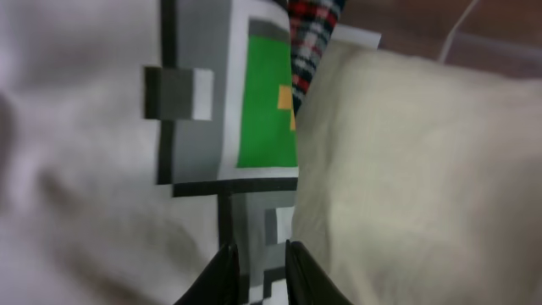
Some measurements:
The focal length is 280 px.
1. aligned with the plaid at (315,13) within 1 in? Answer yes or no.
no
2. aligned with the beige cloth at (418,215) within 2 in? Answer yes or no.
no
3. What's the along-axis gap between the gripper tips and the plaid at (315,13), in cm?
10
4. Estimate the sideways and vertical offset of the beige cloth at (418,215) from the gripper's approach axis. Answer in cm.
right: 8, down: 2
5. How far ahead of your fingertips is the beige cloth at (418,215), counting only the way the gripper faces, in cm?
5
